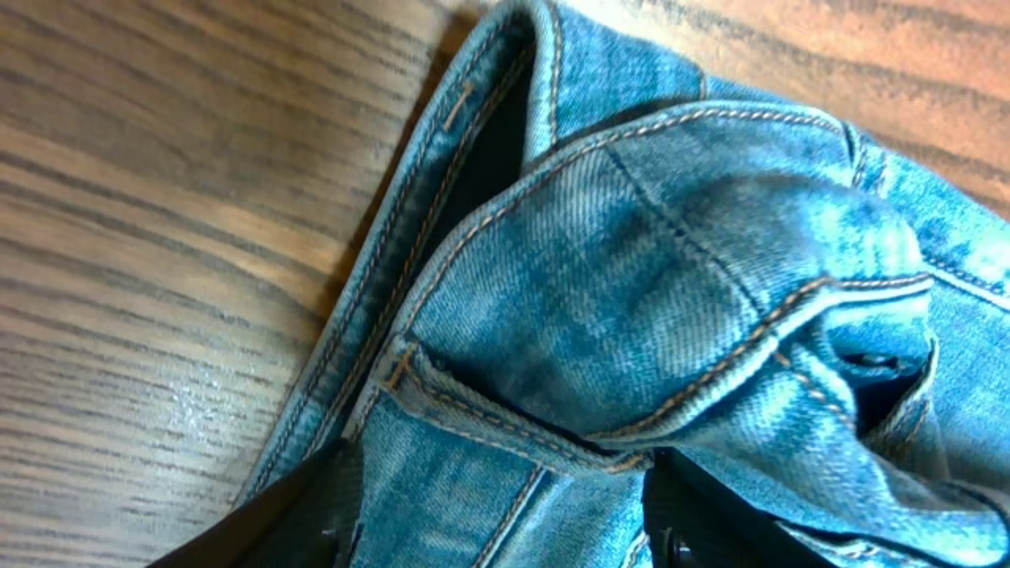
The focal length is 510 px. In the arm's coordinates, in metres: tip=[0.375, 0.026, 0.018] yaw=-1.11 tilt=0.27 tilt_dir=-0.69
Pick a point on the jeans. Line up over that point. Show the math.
Jeans: pixel (668, 270)
Where the gripper would land: (498, 455)
Offset right in the picture ~ 0.021 m
Offset up in the picture ~ 0.041 m
Picture right, in the arm's axes = (cos(yaw), sin(yaw)) = (cos(-1.11), sin(-1.11)) = (0.445, -0.896)
Picture up, in the arm's axes = (-sin(yaw), cos(yaw)) = (0.896, 0.445)
Move = offset right * picture right + offset up * picture up = 0.021 * (0.445, -0.896) + 0.041 * (0.896, 0.445) = (0.046, -0.001) m
Goal = tip + move = (0.375, 0.026) + (0.046, -0.001) = (0.421, 0.025) m
Distance to move = sqrt(0.046**2 + (-0.001)**2) = 0.046 m
Lined up already (within 0.02 m)? 0.046 >= 0.02, so no
